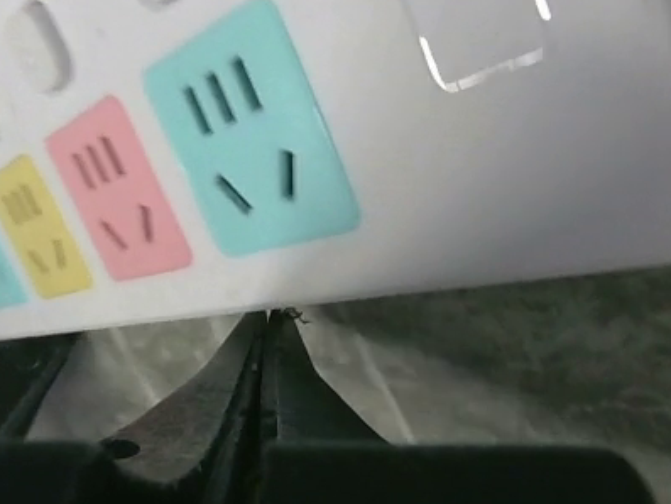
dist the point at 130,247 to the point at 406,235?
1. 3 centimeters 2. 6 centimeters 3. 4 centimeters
2.
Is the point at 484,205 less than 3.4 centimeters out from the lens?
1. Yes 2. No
2.
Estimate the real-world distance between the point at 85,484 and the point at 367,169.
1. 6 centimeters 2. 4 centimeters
1.
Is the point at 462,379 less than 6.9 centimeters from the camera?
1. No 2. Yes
1.
